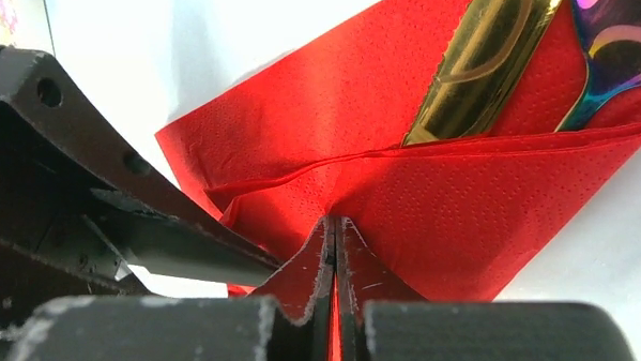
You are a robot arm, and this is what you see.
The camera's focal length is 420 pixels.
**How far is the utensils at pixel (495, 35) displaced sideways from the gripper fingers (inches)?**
1.4 right

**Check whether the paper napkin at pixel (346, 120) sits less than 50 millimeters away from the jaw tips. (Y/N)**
Y

